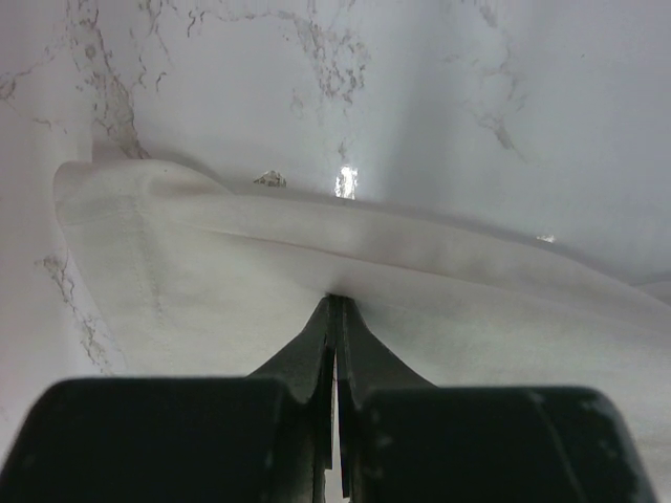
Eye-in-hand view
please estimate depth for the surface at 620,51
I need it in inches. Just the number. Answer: 4.3
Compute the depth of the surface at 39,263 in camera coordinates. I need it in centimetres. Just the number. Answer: 18.1
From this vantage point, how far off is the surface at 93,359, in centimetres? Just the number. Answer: 19.3
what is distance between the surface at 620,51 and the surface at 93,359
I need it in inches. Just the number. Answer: 9.2
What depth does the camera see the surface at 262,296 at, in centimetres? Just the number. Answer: 16.1
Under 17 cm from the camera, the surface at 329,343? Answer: Yes.
